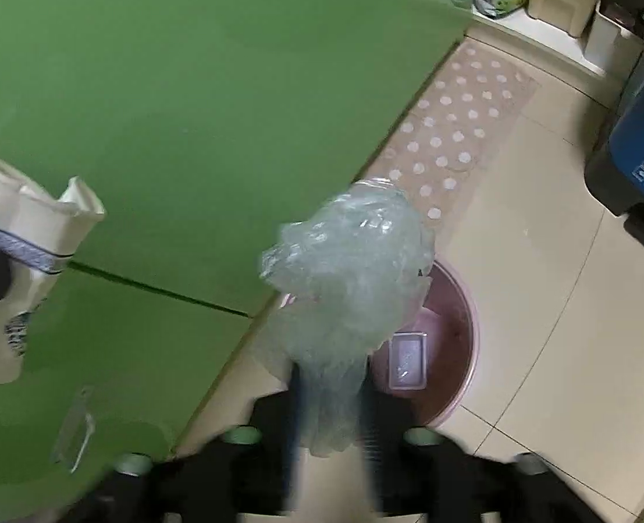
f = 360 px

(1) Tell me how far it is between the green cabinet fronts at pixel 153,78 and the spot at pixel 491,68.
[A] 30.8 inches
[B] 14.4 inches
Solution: [A] 30.8 inches
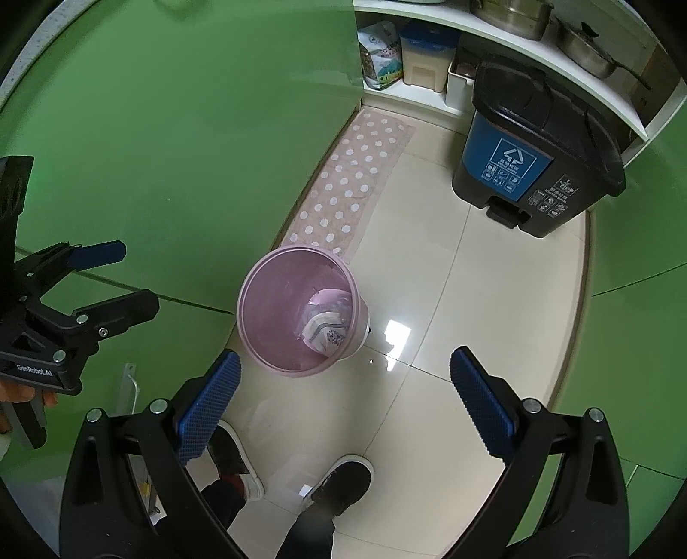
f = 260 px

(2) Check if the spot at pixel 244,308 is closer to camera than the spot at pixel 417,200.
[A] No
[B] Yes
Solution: [B] Yes
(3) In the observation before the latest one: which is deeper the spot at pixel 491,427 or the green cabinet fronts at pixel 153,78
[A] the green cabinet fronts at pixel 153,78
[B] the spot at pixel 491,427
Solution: [B] the spot at pixel 491,427
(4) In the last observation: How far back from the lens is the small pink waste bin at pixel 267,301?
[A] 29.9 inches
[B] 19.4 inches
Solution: [B] 19.4 inches
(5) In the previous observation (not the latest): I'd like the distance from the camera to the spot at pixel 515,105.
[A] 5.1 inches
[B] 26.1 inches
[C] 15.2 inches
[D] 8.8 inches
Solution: [B] 26.1 inches
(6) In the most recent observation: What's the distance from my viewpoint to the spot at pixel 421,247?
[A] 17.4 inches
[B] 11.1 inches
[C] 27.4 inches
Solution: [C] 27.4 inches
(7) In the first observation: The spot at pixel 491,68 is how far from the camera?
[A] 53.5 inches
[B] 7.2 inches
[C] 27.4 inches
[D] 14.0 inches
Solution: [C] 27.4 inches
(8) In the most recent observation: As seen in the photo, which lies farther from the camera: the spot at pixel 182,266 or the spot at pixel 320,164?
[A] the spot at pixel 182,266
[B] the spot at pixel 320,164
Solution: [B] the spot at pixel 320,164
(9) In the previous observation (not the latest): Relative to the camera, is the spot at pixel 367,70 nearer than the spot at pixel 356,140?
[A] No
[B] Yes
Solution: [B] Yes
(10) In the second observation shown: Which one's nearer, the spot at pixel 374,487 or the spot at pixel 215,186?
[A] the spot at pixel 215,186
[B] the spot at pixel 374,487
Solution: [A] the spot at pixel 215,186
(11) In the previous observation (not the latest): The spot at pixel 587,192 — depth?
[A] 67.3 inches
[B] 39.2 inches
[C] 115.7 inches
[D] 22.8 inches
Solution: [D] 22.8 inches
